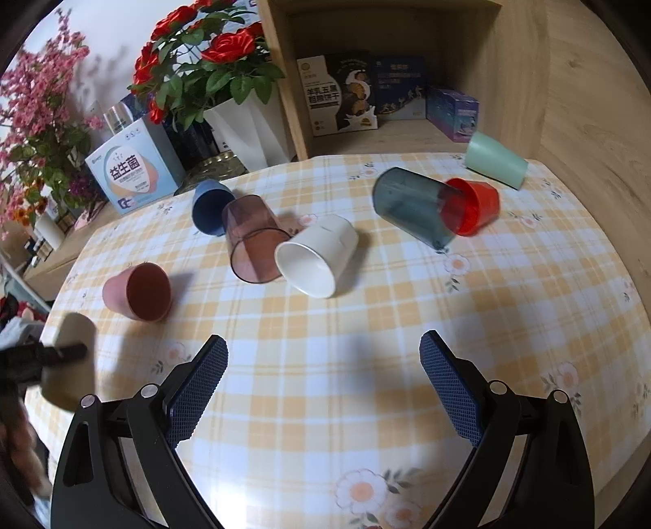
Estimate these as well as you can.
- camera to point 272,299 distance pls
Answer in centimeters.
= 26.1
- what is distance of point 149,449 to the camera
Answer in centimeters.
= 4.1
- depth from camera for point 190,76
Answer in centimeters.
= 26.3
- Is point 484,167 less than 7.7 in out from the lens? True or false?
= False
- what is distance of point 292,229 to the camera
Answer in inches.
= 13.0
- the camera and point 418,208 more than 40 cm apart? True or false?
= False
